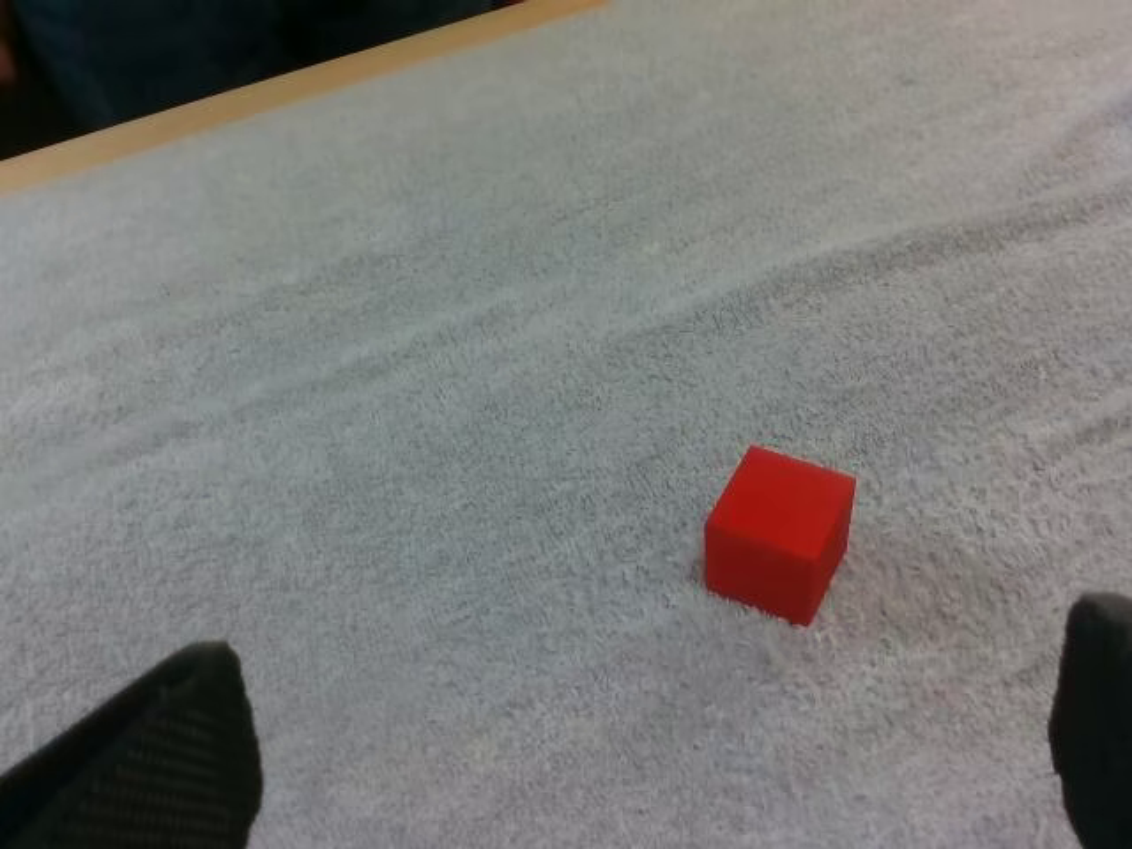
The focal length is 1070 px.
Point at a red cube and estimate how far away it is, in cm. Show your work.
Pixel: (779, 533)
Edges: (748, 605), (805, 460)
Size in the image = √((805 - 748)² + (605 - 460)²) = 156 px
Real size ≈ 5.3 cm
Distance from the camera = focal length · real size / size in the image = 1070 · 5.3 / 156 = 36.4 cm
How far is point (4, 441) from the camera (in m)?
0.472
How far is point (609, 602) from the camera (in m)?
0.380
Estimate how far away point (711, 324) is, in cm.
47.8
